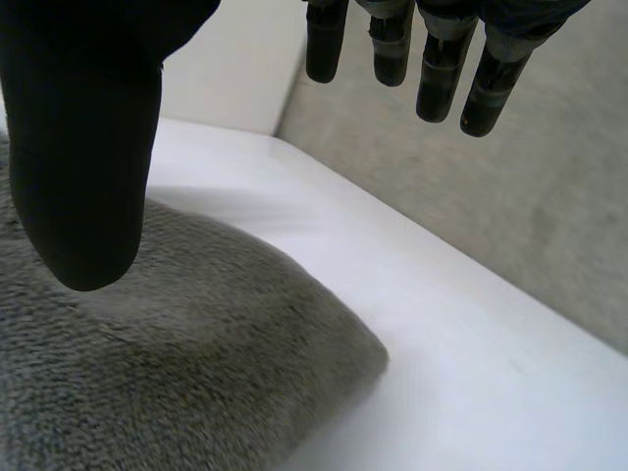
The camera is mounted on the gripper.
Q: For this photo, is the spot at 508,150 or the spot at 501,324 closer to the camera? Return JSON.
A: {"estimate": "spot at 501,324"}
Q: For this photo, is the spot at 554,198 or the spot at 585,392 closer to the camera? Return JSON.
A: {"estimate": "spot at 585,392"}
Q: For this photo, is the spot at 379,272 or the spot at 376,88 closer to the camera? Return JSON.
A: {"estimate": "spot at 379,272"}
Q: please estimate depth for the spot at 511,191
In inches, please. Roughly is fine. Return JSON.
A: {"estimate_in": 24}
Q: Report the point-to-point distance between the spot at 585,392 and the spot at 511,191. In inches, please. Roughly is fine. Return JSON.
A: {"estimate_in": 12}
